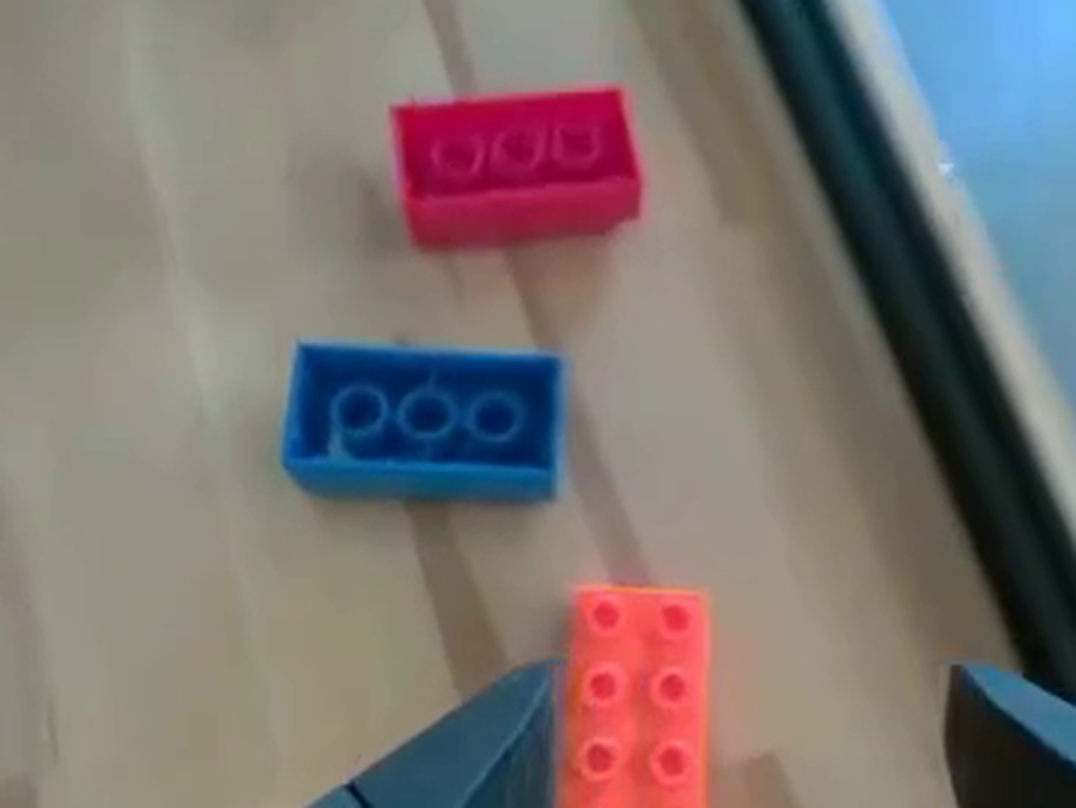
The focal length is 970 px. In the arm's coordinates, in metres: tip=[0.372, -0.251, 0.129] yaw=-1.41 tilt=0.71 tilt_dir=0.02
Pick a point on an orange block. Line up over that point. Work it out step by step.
Orange block: at (630, 797)
Where the gripper would land: (658, 787)
Gap right in the picture ~ -0.005 m
Gap up in the picture ~ -0.002 m
Picture right, in the arm's axes = (cos(yaw), sin(yaw)) = (cos(-1.41), sin(-1.41)) = (0.160, -0.987)
Picture up, in the arm's axes = (-sin(yaw), cos(yaw)) = (0.987, 0.160)
Move = gap right * picture right + gap up * picture up = -0.005 * (0.160, -0.987) + (-0.002) * (0.987, 0.160) = (-0.003, 0.005) m
New position = tip + move = (0.372, -0.251) + (-0.003, 0.005) = (0.369, -0.246) m
Distance to move = sqrt((-0.003)**2 + 0.005**2) = 0.006 m
Lined up before moving (within 0.02 m)? 0.006 < 0.02, so yes
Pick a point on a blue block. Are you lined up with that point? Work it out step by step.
Blue block: at (418, 418)
Where the gripper would land: (658, 787)
Gap right in the picture ~ -0.060 m
Gap up in the picture ~ 0.088 m
Picture right, in the arm's axes = (cos(yaw), sin(yaw)) = (cos(-1.41), sin(-1.41)) = (0.160, -0.987)
Picture up, in the arm's axes = (-sin(yaw), cos(yaw)) = (0.987, 0.160)
Move = gap right * picture right + gap up * picture up = -0.060 * (0.160, -0.987) + 0.088 * (0.987, 0.160) = (0.077, 0.073) m
New position = tip + move = (0.372, -0.251) + (0.077, 0.073) = (0.449, -0.178) m
Distance to move = sqrt(0.077**2 + 0.073**2) = 0.106 m
Lined up (within 0.02 m)? 0.106 >= 0.02, so no
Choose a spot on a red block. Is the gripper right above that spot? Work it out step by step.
Red block: at (517, 162)
Where the gripper would land: (658, 787)
Gap right in the picture ~ -0.040 m
Gap up in the picture ~ 0.165 m
Picture right, in the arm's axes = (cos(yaw), sin(yaw)) = (cos(-1.41), sin(-1.41)) = (0.160, -0.987)
Picture up, in the arm's axes = (-sin(yaw), cos(yaw)) = (0.987, 0.160)
Move = gap right * picture right + gap up * picture up = -0.040 * (0.160, -0.987) + 0.165 * (0.987, 0.160) = (0.156, 0.066) m
New position = tip + move = (0.372, -0.251) + (0.156, 0.066) = (0.528, -0.185) m
Distance to move = sqrt(0.156**2 + 0.066**2) = 0.169 m
Lined up (within 0.02 m)? 0.169 >= 0.02, so no
